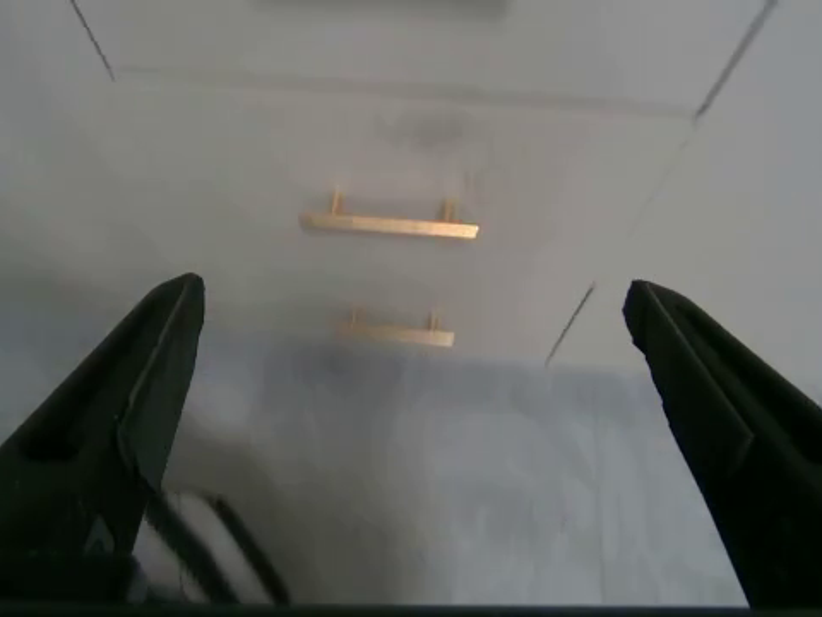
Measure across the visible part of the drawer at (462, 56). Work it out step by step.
Physical size ~ 38.1 cm
Opposite edges: (105, 56), (730, 56)
Size in the image = 730 - 105 = 625 px
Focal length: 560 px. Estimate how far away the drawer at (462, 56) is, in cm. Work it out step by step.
Depth = focal length * physical size / size in the image = 560 * 38.1 / 625 = 34.1 cm
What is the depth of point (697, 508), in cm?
69.8
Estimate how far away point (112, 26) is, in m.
0.342
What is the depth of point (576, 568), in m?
0.693
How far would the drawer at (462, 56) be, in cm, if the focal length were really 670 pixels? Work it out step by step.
Depth = focal length * physical size / size in the image = 670 * 38.1 / 625 = 40.8 cm
